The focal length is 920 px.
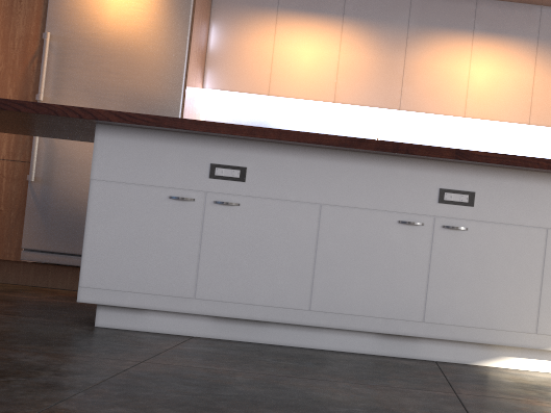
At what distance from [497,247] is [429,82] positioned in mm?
2937

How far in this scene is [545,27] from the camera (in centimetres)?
673

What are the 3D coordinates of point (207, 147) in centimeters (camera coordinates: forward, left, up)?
(424, 30, 26)

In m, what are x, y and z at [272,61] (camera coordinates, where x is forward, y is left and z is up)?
(6.92, 0.02, 1.06)

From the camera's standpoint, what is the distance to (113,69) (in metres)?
6.40

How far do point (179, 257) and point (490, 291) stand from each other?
1.40m

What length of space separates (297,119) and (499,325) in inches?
133

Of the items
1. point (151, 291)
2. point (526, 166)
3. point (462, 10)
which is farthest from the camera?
point (462, 10)

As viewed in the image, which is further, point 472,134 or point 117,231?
point 472,134

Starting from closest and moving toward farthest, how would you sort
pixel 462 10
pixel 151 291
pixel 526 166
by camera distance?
pixel 526 166 < pixel 151 291 < pixel 462 10

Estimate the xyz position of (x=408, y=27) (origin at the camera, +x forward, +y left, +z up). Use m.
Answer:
(6.84, -0.99, 1.33)

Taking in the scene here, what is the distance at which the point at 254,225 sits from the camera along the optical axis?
13.8 feet

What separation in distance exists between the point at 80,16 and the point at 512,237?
3620mm

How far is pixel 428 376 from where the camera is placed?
3583 millimetres

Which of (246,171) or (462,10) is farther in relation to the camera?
(462,10)

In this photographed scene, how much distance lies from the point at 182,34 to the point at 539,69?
2585 mm

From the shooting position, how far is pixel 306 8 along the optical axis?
692 centimetres

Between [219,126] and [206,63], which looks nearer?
[219,126]

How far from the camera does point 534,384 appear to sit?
3613 mm

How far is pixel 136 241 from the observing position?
13.9ft

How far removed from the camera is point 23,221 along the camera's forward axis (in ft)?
21.3

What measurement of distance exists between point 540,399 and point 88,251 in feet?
6.98

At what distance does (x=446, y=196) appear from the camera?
4117mm
